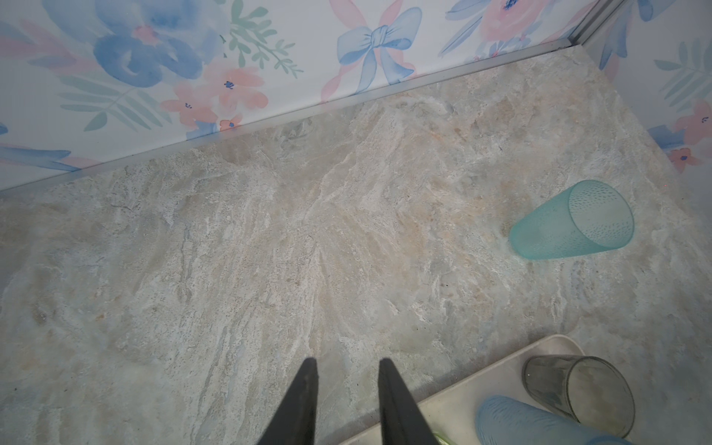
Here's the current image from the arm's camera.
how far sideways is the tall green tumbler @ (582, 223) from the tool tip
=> 26.5cm to the right or so.
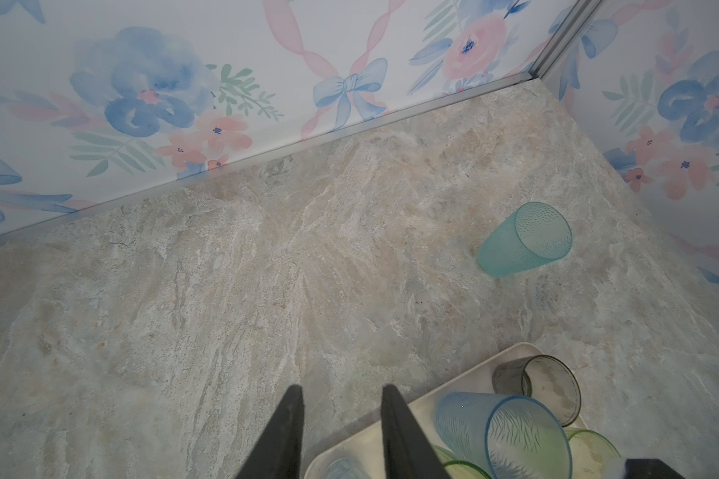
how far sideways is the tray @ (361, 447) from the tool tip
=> 2.0cm to the right or so.
